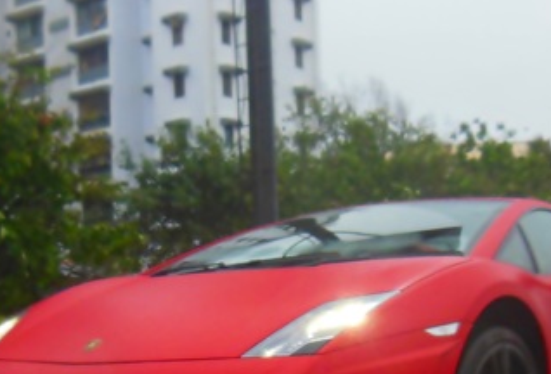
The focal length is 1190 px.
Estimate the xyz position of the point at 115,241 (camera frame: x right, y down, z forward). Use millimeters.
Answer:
(-2642, 903, 19667)

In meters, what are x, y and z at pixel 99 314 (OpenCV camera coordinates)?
(-0.61, 0.44, 4.11)

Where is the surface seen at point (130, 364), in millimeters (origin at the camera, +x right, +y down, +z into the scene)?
(-444, 544, 3631)

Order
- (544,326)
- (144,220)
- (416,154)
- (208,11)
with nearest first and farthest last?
1. (544,326)
2. (144,220)
3. (416,154)
4. (208,11)

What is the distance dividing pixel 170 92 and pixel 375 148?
19.6 m

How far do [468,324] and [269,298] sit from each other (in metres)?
0.66

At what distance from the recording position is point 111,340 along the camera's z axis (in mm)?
3830

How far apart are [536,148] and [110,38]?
2709cm

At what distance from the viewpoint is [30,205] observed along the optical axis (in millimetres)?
18545

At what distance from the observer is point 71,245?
19.0 metres

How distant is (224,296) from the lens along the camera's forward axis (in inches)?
155

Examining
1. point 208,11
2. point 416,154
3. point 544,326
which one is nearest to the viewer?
point 544,326

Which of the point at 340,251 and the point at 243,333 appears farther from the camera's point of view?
the point at 340,251

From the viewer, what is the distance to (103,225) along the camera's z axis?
1961 centimetres

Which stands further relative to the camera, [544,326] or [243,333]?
[544,326]

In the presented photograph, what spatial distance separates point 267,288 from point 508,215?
1.25 m

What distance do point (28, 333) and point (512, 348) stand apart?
66.3 inches

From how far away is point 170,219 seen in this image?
101ft

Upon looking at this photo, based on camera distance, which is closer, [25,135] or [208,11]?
[25,135]

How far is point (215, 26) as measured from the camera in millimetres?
55521

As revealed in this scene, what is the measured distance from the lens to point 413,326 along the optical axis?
12.1 ft

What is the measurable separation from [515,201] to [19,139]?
1405 cm

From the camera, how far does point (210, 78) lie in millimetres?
55317
